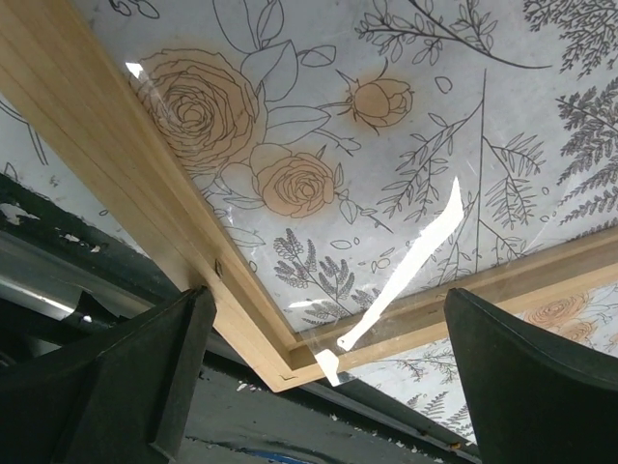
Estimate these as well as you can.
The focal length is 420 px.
Prompt: Is the spot at 497,174 nearer the camera than the spot at 181,359 is?
Response: Nope

Prompt: What's the camera depth reading for the spot at 209,314? No need to be exact.
Response: About 146 millimetres.

Prompt: How much extra depth does the spot at 364,373 have over the spot at 381,264? No need to be exact.
Response: Approximately 61 millimetres.

Prompt: How far does the spot at 378,310 lie from the point of view of this shot? No need to be exact.
Response: Close to 198 millimetres.

Prompt: please estimate depth for the spot at 42,339
No need to be exact.
Response: 172 millimetres.

Prompt: What is the distance between the spot at 364,373 and the spot at 181,359, measured point to point? No need to be exact.
Response: Close to 147 millimetres.

